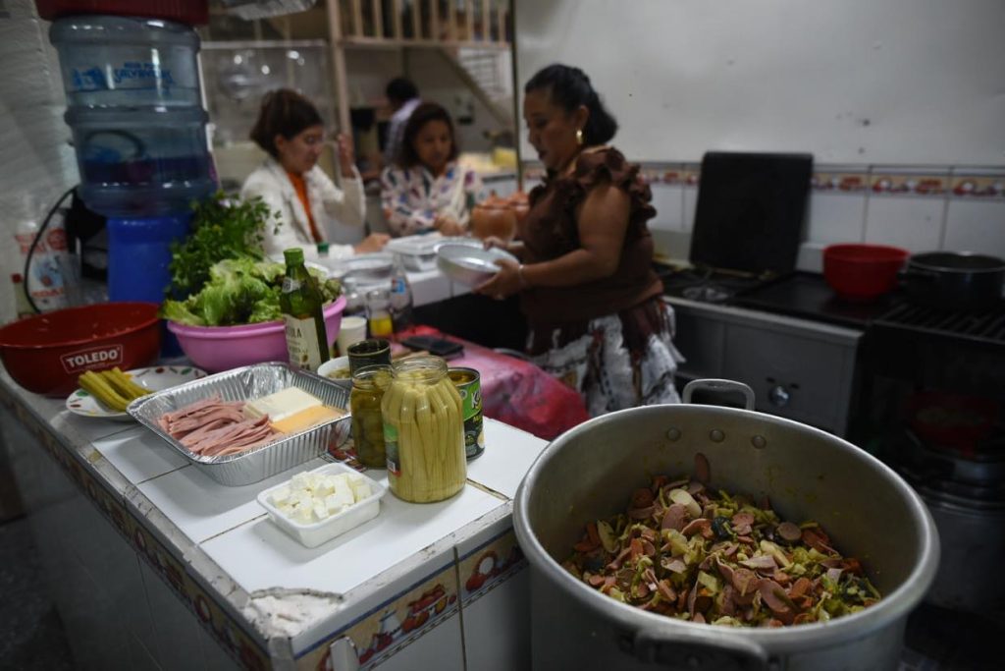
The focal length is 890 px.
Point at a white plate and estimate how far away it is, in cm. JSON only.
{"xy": [139, 378], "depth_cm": 136.6}
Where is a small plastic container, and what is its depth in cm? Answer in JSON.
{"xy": [332, 522], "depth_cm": 96.5}
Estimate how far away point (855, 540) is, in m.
0.983
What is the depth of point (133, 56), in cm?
156.0
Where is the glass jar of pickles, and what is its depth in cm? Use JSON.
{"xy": [423, 431], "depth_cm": 99.7}
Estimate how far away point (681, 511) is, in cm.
102.8
